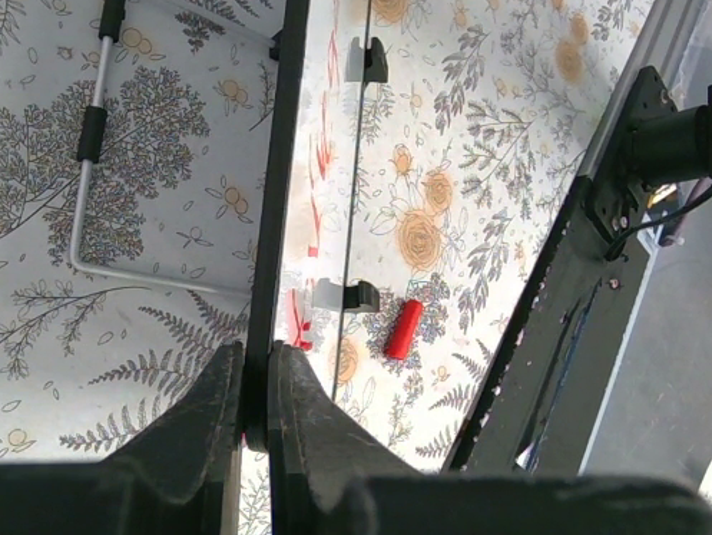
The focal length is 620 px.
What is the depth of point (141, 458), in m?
0.08
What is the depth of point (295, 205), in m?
0.15
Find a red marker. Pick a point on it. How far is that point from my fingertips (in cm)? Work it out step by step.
Where the fingertips would meet: pixel (263, 361), depth ≈ 14.9 cm
Red marker: pixel (397, 347), depth ≈ 39.1 cm
Ahead = object depth - fingertip depth = 39.1 - 14.9 = 24.2 cm
Right of the fingertips ≈ 8.2 cm
Down from the fingertips ≈ 2.2 cm
Total distance = √(ahead² + right² + down²) = √(24.2² + 8.2² + 2.2²) = 25.6 cm
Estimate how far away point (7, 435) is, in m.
0.27
